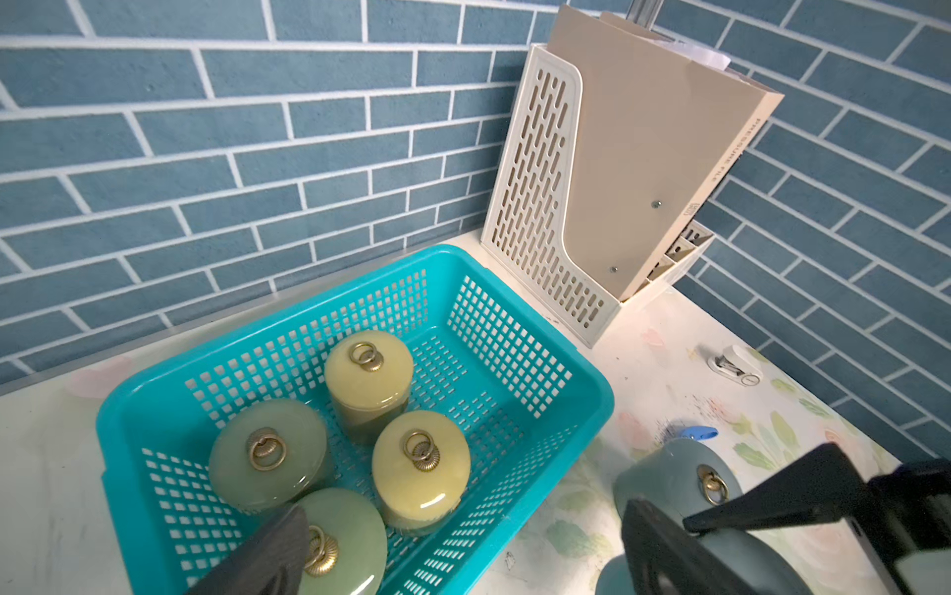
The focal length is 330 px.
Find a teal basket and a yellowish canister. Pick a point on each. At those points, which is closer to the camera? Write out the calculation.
Teal basket: pixel (503, 375), depth ≈ 41.5 cm
Yellowish canister: pixel (368, 370), depth ≈ 30.2 cm
Compare the depths: 30.2 < 41.5
Closer to the camera: yellowish canister
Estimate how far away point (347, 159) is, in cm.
41.9
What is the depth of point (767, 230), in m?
0.54
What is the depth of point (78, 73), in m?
0.25
